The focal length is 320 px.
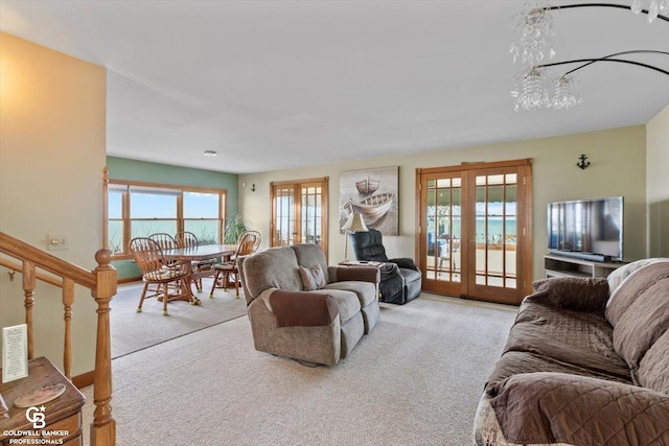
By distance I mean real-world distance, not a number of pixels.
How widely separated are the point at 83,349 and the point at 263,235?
526 cm

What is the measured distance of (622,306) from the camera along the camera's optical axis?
6.81 ft

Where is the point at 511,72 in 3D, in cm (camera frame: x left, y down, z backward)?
(-140, -119, -248)

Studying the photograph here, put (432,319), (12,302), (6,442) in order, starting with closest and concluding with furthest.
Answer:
(6,442), (12,302), (432,319)

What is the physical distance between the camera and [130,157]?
5.84 m

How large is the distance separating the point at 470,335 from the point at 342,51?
9.86ft

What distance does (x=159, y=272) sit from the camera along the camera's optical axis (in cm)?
427

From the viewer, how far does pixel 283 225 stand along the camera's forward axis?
23.8 feet

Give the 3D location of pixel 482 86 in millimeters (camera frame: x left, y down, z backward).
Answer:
(-1282, -1187, -2730)

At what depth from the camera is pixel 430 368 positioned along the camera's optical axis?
2629mm

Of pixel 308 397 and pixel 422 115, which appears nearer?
pixel 308 397

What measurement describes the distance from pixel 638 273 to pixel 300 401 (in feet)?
8.10

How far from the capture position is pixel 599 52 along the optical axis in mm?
2189

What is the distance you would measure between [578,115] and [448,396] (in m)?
3.31

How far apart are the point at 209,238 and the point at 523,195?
6.53 meters

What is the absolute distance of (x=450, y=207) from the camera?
5.15 m

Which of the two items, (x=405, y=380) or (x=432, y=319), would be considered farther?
(x=432, y=319)

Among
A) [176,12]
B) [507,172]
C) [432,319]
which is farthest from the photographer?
[507,172]

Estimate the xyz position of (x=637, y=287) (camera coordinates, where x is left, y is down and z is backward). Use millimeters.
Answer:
(-1936, 415, -2016)

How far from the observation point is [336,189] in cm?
636

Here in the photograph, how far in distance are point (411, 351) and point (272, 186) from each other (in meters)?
5.34

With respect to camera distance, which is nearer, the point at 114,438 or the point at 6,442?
the point at 6,442

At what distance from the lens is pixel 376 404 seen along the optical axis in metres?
2.11
